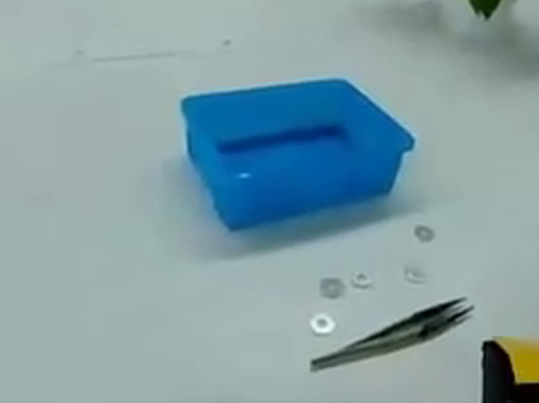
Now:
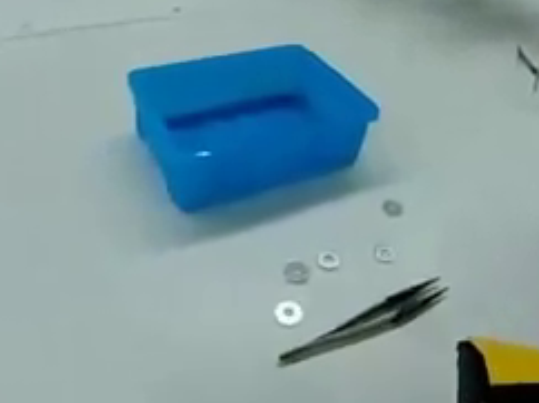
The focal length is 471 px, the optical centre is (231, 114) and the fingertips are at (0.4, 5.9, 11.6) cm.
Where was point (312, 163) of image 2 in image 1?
[352, 190]
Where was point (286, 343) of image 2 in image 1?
[318, 350]
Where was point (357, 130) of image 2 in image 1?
[393, 159]
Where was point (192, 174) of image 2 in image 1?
[236, 195]
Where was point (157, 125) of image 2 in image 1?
[208, 150]
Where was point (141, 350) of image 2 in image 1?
[181, 353]
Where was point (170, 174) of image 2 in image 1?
[217, 195]
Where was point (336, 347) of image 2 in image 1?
[366, 357]
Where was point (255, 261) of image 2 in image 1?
[292, 276]
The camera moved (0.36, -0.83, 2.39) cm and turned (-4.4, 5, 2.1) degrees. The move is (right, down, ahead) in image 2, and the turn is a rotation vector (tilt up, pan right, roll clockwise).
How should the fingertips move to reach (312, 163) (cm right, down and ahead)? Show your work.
Same point in image 1: (352, 190)
Lens distortion: too large to triangulate
Estimated depth ~ 35.0 cm
Right of the camera = (x - centre x) * depth / focal length = (312 - 231) * 35.0 / 471 = 6.0 cm
Down from the camera = (y - centre y) * depth / focal length = (163 - 114) * 35.0 / 471 = 3.6 cm
Offset = (right, down, depth) - fingertips = (6.0, 3.6, 35.0) - (0.4, 5.9, 11.6) = (5.6, -2.3, 23.4) cm
If I closed now, would that point be between the fingertips? no
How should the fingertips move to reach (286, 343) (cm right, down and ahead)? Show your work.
Same point in image 1: (318, 350)
Lens distortion: too large to triangulate
Estimated depth ~ 24.3 cm
Right of the camera ~ 3.1 cm
Down from the camera ~ 13.0 cm
Offset = (right, down, depth) - fingertips = (3.1, 13.0, 24.3) - (0.4, 5.9, 11.6) = (2.7, 7.1, 12.7) cm
If I closed now, would that point be between the fingertips? no
